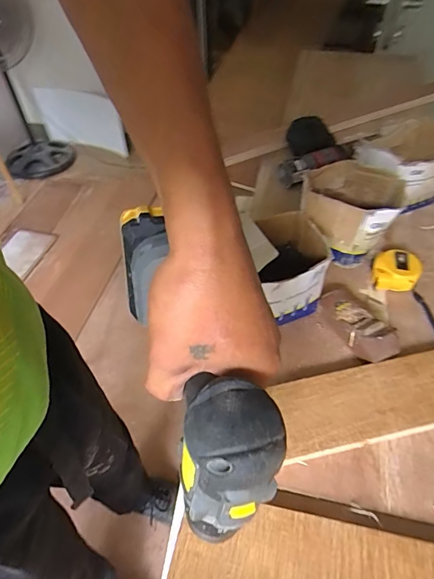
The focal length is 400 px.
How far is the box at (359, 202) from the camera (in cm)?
60.3
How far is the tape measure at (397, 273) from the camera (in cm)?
56.4
